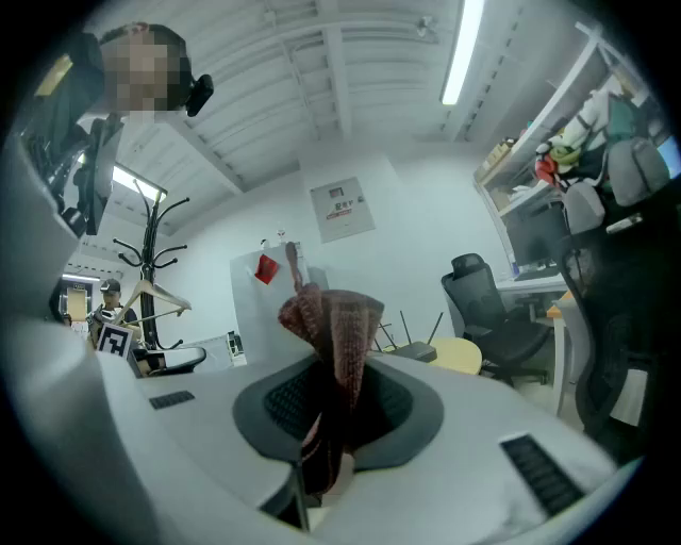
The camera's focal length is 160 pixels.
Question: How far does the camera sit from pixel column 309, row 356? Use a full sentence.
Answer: Pixel column 309, row 356 has a depth from the camera of 9 centimeters.

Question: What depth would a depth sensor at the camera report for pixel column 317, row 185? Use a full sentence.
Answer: The z-distance from the camera to pixel column 317, row 185 is 145 centimeters.

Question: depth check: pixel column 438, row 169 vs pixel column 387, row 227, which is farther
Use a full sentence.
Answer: Looking at pixel column 438, row 169 and pixel column 387, row 227, the one further back is pixel column 438, row 169.

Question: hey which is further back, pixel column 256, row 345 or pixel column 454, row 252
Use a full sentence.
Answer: Of the two, pixel column 256, row 345 and pixel column 454, row 252, the farther is pixel column 454, row 252.

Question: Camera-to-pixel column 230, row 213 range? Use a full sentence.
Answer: The photo places pixel column 230, row 213 at a depth of 180 centimeters.

